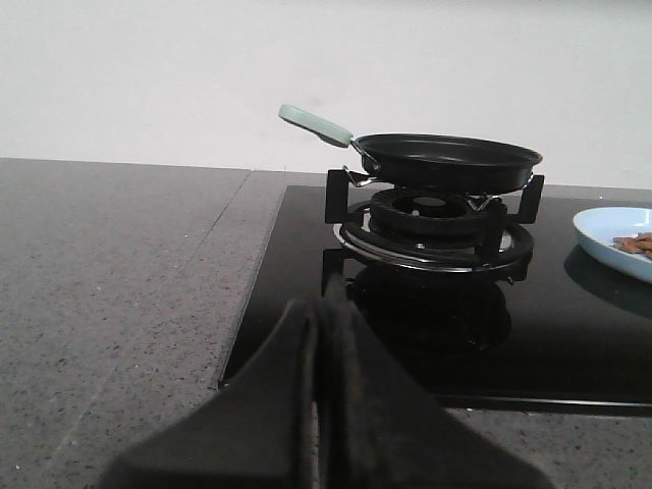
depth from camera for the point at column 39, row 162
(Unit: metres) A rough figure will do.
It's about 0.72 metres away.
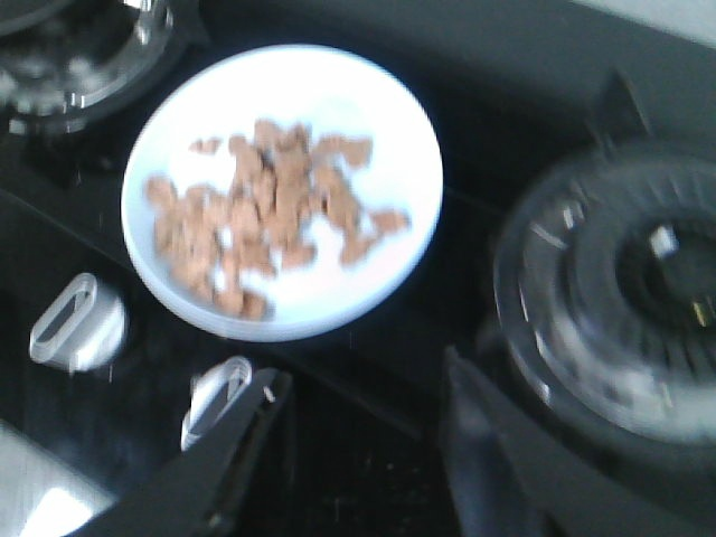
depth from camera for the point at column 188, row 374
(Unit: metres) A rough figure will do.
It's about 0.31 metres away.
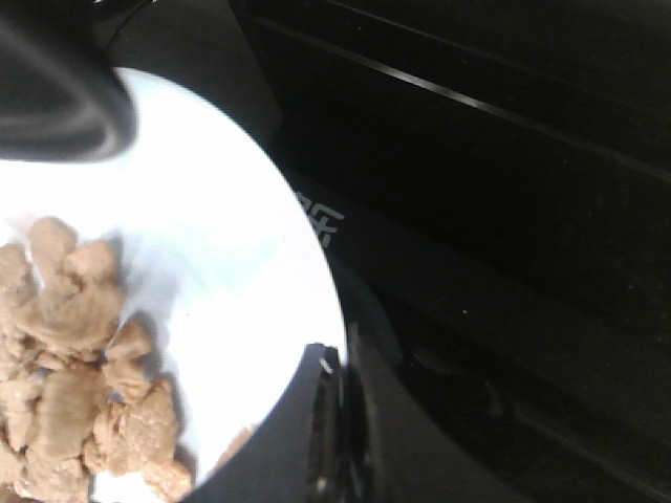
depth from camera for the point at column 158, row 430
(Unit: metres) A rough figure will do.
It's about 0.14 metres away.
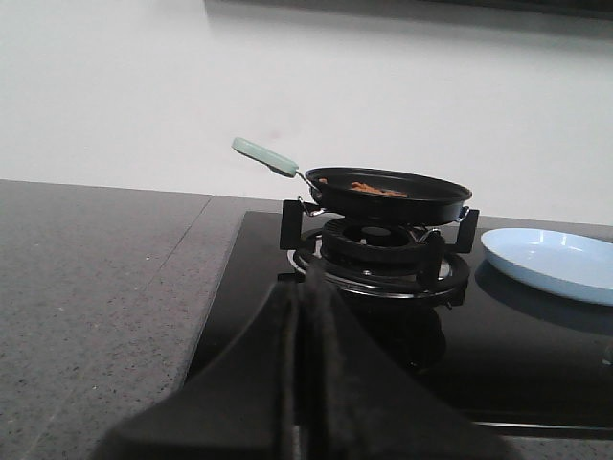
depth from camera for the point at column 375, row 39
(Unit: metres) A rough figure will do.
It's about 0.70 metres away.
